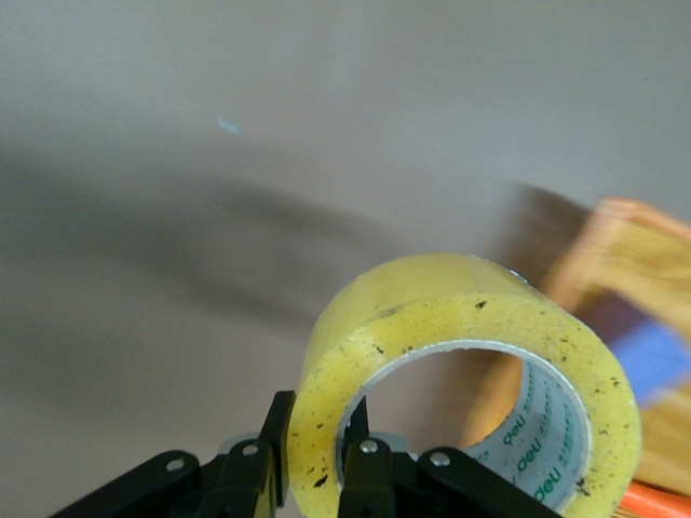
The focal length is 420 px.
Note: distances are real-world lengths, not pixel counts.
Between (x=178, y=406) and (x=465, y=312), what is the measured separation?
1.167ft

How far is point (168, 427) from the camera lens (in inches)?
15.59

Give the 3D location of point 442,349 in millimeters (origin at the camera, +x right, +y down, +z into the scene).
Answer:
(27, 26, 122)

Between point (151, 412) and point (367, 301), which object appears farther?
point (151, 412)

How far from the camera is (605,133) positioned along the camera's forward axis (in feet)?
1.11

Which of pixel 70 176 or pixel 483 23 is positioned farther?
pixel 70 176

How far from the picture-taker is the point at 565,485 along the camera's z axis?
13.5 cm

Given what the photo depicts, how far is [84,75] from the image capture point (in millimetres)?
332

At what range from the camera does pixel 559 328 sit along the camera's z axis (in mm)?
119

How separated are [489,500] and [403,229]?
0.904 feet

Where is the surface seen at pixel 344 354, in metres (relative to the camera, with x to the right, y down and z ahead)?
(-0.001, 0.027, 0.122)

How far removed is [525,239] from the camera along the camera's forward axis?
1.163ft

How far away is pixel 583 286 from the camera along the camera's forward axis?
0.36 m

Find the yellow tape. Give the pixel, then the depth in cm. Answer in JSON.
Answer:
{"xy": [454, 324], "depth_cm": 11.9}

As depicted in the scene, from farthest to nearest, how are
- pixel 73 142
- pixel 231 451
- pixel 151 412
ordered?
pixel 151 412 → pixel 73 142 → pixel 231 451

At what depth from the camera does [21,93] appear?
0.34m

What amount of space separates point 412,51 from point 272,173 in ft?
0.48

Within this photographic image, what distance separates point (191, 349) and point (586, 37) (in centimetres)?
42.0
